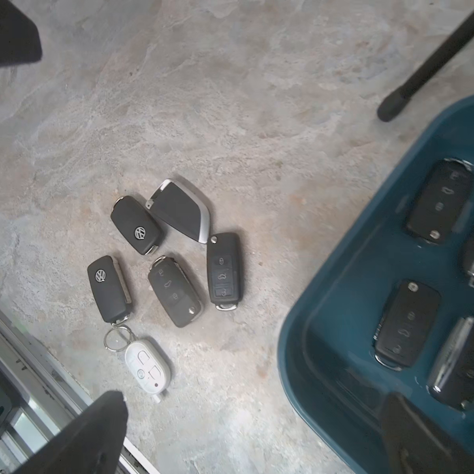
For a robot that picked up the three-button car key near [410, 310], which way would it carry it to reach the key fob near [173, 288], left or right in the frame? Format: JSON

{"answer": "left"}

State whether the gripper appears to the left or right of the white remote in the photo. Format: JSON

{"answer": "right"}

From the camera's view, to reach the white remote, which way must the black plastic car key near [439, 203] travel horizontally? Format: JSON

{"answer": "left"}

